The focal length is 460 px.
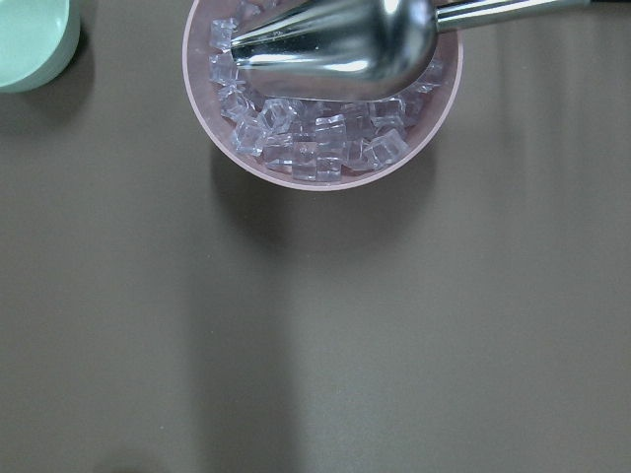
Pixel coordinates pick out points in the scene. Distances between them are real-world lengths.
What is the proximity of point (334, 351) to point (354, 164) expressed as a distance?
166 millimetres

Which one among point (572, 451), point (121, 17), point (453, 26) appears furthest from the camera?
point (121, 17)

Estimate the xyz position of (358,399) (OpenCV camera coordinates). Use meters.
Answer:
(0.037, 0.145, 0.401)

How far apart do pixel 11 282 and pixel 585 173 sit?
52.8cm

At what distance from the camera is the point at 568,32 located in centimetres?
41.1

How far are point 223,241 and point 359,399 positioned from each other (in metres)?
0.185

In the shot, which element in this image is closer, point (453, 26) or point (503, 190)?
point (453, 26)

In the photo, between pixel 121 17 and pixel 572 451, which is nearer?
pixel 572 451

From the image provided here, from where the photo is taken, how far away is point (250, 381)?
40.5 centimetres

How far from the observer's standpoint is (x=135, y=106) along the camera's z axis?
421 millimetres

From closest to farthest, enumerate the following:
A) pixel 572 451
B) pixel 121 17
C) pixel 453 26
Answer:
pixel 453 26
pixel 572 451
pixel 121 17

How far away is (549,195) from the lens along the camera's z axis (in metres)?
0.404

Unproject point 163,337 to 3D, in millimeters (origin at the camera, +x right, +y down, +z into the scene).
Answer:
(-138, 92, 410)

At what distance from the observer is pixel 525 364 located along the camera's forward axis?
398 mm

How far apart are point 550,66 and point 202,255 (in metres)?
0.358

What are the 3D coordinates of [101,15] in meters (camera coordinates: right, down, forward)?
(-0.203, -0.207, 0.427)

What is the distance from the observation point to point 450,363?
0.400 meters

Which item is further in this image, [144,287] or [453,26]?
[144,287]

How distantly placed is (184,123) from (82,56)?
11.8 cm

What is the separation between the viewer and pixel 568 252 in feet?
1.317

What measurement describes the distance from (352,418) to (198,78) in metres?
0.309

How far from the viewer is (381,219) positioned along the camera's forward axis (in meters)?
0.408

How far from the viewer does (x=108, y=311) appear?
1.353 feet
